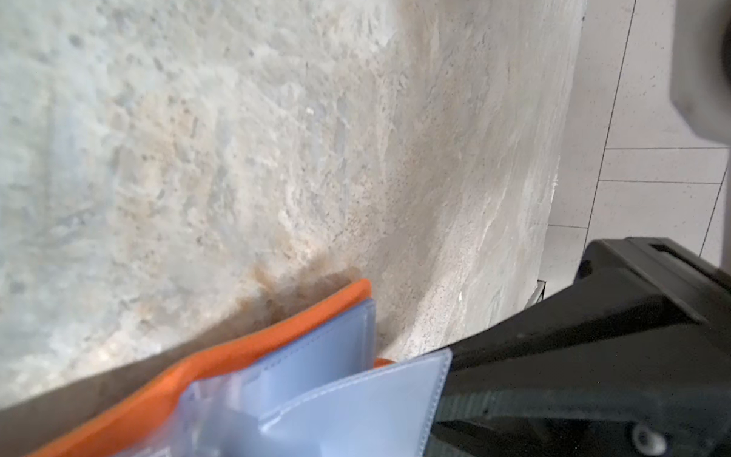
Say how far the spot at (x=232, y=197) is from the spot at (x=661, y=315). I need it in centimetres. approximately 11.5 cm
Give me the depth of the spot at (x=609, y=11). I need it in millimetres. approximately 597 mm
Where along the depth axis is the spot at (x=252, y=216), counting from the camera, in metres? approximately 0.087 m
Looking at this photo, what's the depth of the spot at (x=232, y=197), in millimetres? approximately 81 mm
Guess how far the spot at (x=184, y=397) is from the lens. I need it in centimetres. approximately 6.7 cm
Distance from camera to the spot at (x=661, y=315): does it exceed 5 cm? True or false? true
